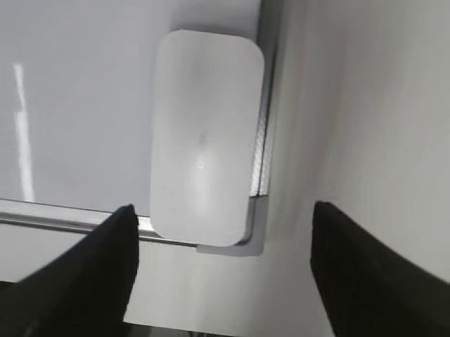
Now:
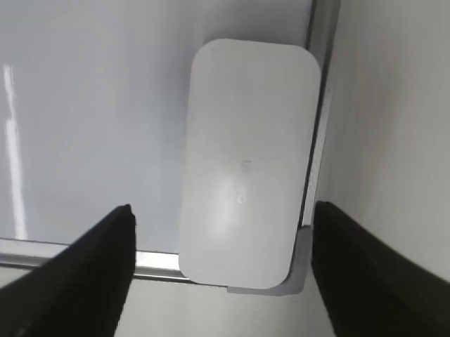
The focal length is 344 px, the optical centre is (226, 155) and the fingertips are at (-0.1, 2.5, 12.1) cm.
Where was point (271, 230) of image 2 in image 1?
[228, 195]
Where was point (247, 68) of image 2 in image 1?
[203, 55]
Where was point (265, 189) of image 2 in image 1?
[220, 159]
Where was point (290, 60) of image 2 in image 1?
[238, 49]
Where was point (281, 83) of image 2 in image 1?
[232, 68]
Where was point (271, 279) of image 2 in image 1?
[229, 238]
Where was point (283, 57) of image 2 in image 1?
[233, 46]
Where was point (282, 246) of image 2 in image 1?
[238, 210]
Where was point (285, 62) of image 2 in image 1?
[235, 50]
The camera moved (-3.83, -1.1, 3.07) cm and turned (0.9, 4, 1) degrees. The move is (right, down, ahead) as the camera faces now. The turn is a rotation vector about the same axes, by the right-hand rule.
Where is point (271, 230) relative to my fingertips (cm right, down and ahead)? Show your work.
Match in image 1: (228, 195)
Lens distortion: small
Without the rotation = (228, 195) rotated by (-0.9, -4, -1) degrees = (205, 201)
Disparity in x = 205 - 271 = -66 px
Pixels from centre = 205 - 226 = -21 px
Depth = (focal length × move right - pixels from centre × move ahead) / disparity = (344 × (-3.83) - (-21) × 3.07) / (-66) = (-1317.52 - (-64.47)) / (-66) = -1253.05 / (-66) = 19.0 cm
Right of the camera = (x - centre x) × depth / focal length = (271 - 226) × 19.0 / 344 = 2.5 cm
Down from the camera = (y - centre y) × depth / focal length = (230 - 155) × 19.0 / 344 = 4.1 cm
Offset = (right, down, depth) - fingertips = (2.5, 4.1, 19.0) - (-0.1, 2.5, 12.1) = (2.6, 1.6, 6.9) cm
Between the fingers? no
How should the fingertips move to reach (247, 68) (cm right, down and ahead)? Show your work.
Match in image 1: (203, 55)
Lens distortion: small
Without the rotation = (203, 55) rotated by (-0.9, -4, -1) degrees = (177, 61)
Disparity in x = 177 - 247 = -70 px
Pixels from centre = 177 - 226 = -49 px
Depth = (focal length × move right - pixels from centre × move ahead) / disparity = (344 × (-3.83) - (-49) × 3.07) / (-70) = (-1317.52 - (-150.43)) / (-70) = -1167.09 / (-70) = 16.7 cm
Right of the camera = (x - centre x) × depth / focal length = (247 - 226) × 16.7 / 344 = 1.0 cm
Down from the camera = (y - centre y) × depth / focal length = (68 - 155) × 16.7 / 344 = -4.2 cm
Offset = (right, down, depth) - fingertips = (1.0, -4.2, 16.7) - (-0.1, 2.5, 12.1) = (1.1, -6.7, 4.6) cm
Between the fingers? no
